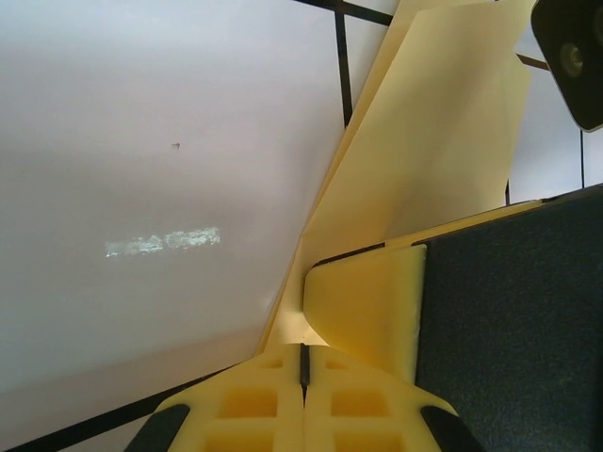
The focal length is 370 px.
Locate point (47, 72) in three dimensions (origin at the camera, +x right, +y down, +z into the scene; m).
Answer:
(-0.049, -0.030, 0.071)

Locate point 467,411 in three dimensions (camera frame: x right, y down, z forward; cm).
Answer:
(3.3, 3.5, 7.2)

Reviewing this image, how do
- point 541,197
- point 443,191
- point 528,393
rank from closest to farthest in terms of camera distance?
1. point 528,393
2. point 443,191
3. point 541,197

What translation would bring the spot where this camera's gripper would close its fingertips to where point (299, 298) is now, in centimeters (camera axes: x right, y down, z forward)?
(-0.2, -1.4, 1.3)

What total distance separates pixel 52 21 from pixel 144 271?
0.173ft

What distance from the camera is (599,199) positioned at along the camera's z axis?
6.5 cm

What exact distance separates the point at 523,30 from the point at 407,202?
0.126m

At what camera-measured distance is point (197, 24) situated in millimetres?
88

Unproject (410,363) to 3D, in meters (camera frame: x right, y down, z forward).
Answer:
(0.022, 0.027, 0.075)

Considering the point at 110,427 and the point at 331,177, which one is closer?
the point at 110,427

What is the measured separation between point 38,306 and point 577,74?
143 mm

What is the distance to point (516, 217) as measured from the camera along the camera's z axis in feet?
0.226

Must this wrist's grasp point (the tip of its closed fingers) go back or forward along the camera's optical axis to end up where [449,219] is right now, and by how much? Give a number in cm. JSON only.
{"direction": "forward", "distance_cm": 5.6}

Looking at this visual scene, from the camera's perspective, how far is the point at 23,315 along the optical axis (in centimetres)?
7.0

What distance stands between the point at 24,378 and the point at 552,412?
9.8 centimetres

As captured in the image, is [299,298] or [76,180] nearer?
[76,180]

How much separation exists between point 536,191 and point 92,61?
0.207 m

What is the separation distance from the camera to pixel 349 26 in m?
0.117

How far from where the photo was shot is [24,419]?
0.229ft

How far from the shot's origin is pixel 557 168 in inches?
8.32

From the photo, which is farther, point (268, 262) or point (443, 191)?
point (443, 191)

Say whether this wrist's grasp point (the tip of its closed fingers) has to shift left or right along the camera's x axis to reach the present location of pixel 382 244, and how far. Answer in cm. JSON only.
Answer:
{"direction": "right", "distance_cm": 2.4}

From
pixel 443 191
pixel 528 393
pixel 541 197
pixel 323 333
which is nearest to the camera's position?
pixel 528 393

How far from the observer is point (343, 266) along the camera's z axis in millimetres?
92

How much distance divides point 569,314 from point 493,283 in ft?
0.044

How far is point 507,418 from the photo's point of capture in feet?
0.229

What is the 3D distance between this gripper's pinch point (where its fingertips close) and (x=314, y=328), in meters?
0.010
